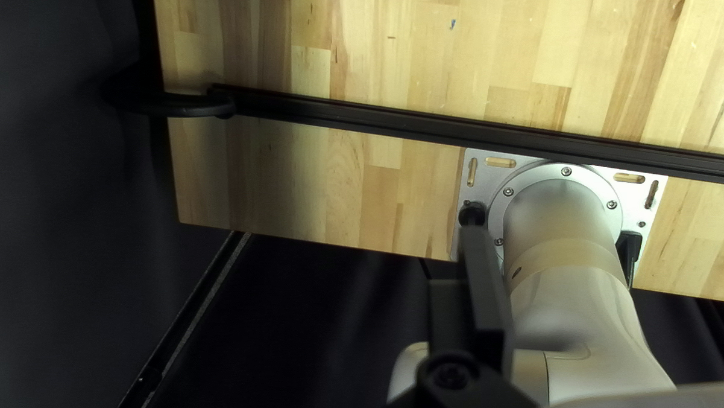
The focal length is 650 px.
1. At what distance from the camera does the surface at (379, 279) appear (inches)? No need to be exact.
38in
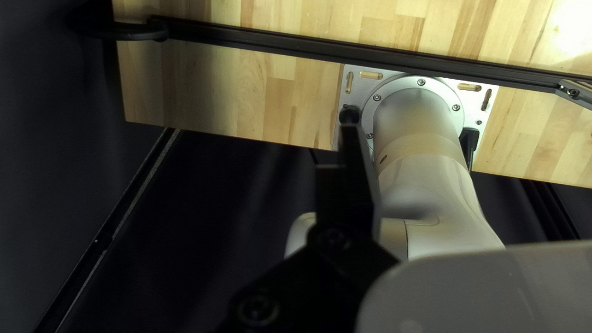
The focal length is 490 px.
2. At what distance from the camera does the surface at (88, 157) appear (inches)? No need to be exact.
29in
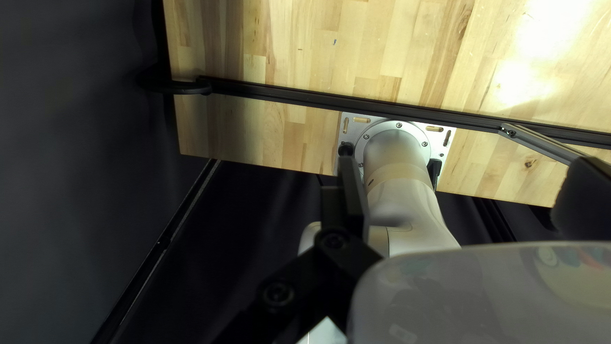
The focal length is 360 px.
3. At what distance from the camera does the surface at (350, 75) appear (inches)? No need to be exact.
22in
